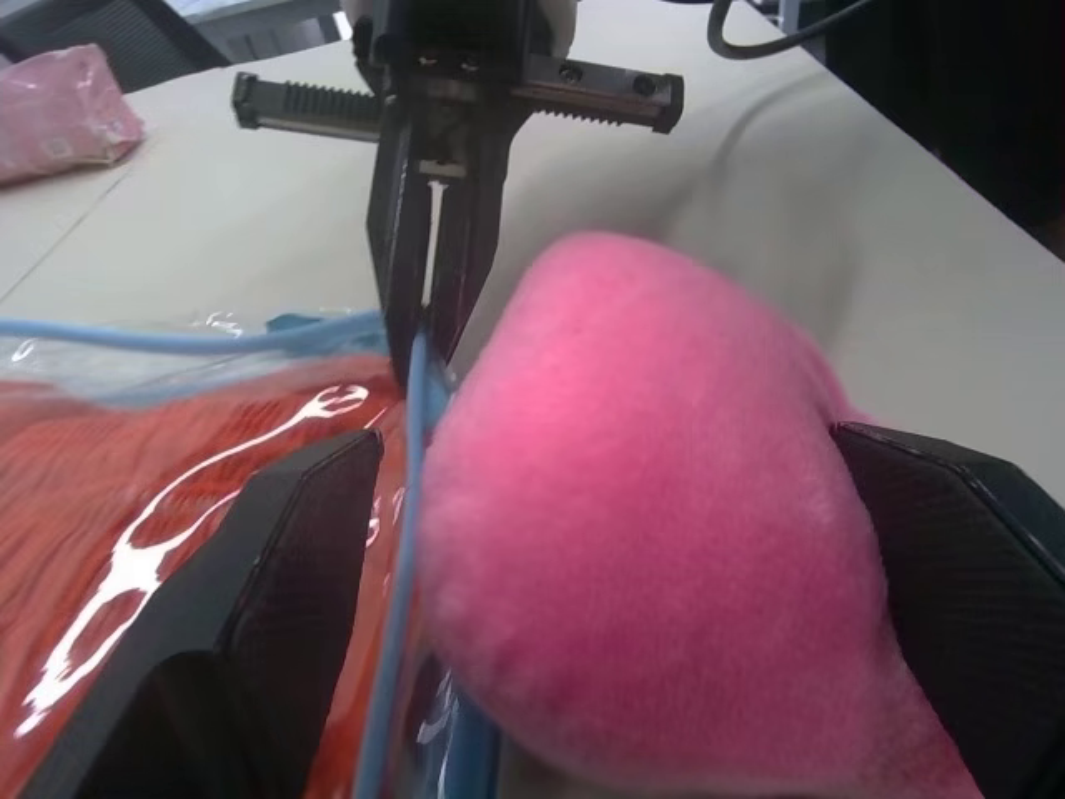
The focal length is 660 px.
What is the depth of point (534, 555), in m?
0.07
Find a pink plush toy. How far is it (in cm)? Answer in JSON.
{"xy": [653, 578], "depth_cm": 6.8}
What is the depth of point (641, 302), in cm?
9.1
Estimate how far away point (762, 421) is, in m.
0.08
